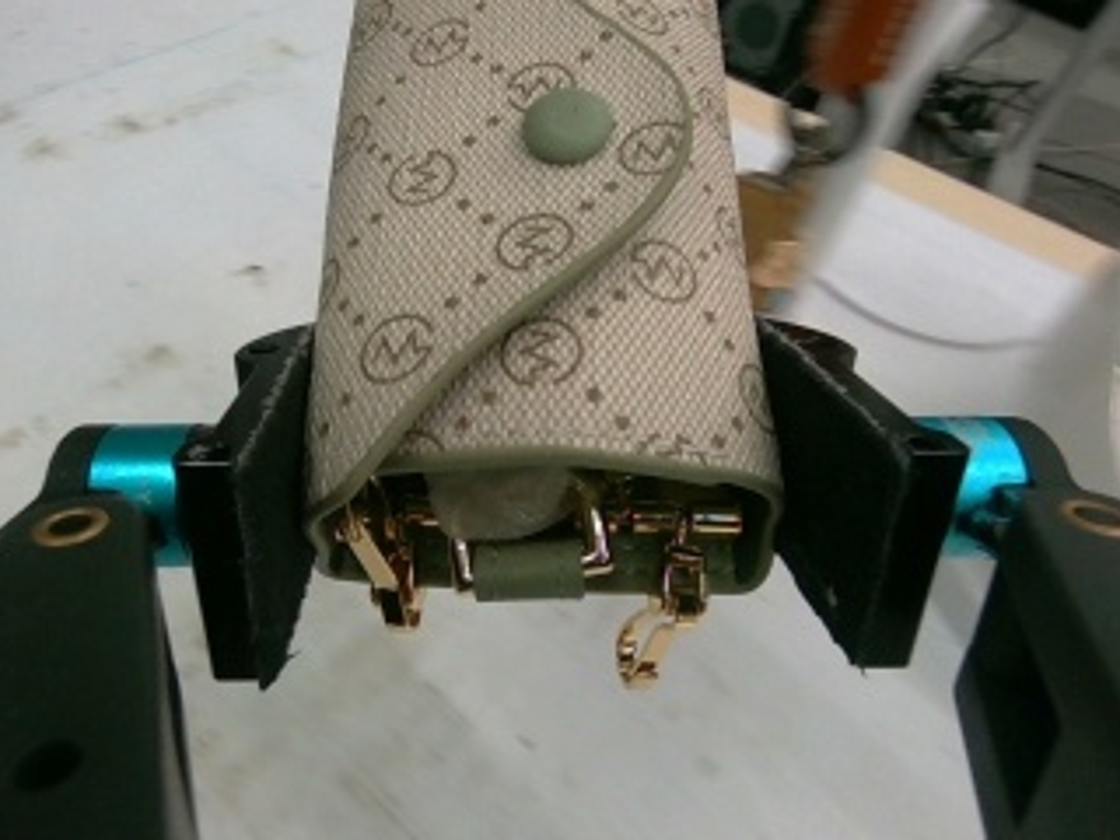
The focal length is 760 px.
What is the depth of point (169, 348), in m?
0.257
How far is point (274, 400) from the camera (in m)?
0.088
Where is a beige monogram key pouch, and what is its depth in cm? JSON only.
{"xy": [540, 358], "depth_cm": 8.8}
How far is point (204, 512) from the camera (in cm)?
7.7
